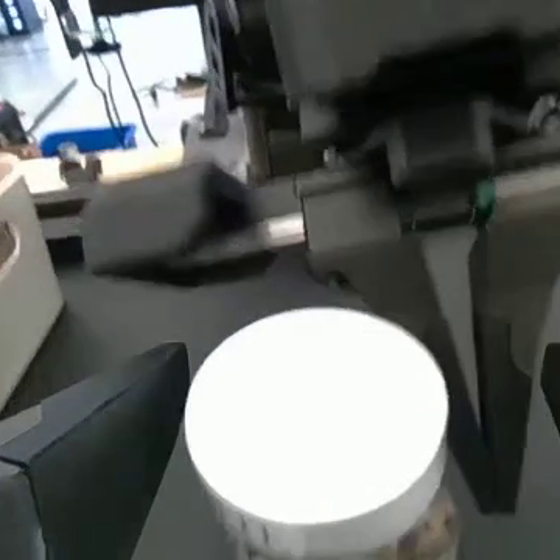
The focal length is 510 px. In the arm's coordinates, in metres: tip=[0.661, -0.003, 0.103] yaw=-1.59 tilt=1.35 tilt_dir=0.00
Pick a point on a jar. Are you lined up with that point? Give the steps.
Jar: at (316, 408)
Where the gripper would land if lowered vertically: (366, 373)
Offset right in the picture ≈ -0.010 m
Offset up in the picture ≈ -0.021 m
Picture right, in the arm's axes = (cos(yaw), sin(yaw)) = (cos(-1.59), sin(-1.59)) = (-0.019, -1.000)
Picture up, in the arm's axes = (-sin(yaw), cos(yaw)) = (1.000, -0.019)
Move = offset right × picture right + offset up × picture up = -0.010 × (-0.019, -1.000) + (-0.021) × (1.000, -0.019) = (-0.021, 0.010) m
New position = tip + move = (0.661, -0.003) + (-0.021, 0.010) = (0.640, 0.007) m
Distance to move = √((-0.021)² + 0.010²) = 0.023 m
Lined up (within 0.02 m)? 0.023 ≥ 0.02, so no
